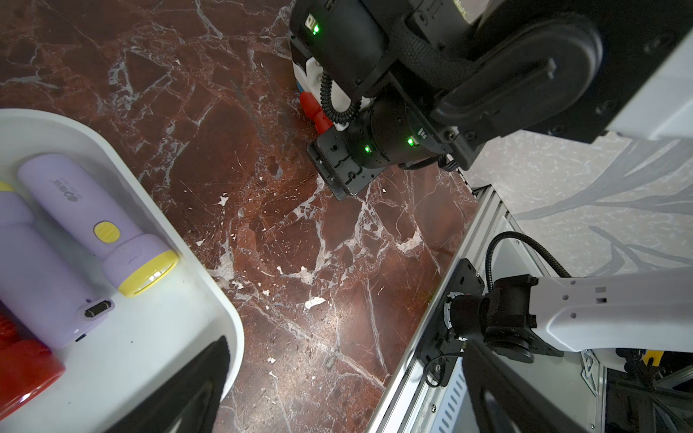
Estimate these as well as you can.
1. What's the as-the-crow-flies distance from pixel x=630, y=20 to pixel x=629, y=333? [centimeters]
27.2 cm
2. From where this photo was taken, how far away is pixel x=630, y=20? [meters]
0.087 m
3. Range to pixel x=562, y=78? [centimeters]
9.6 cm
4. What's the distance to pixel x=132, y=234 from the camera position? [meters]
0.202 m
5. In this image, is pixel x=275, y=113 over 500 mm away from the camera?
no
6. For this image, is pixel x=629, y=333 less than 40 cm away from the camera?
yes
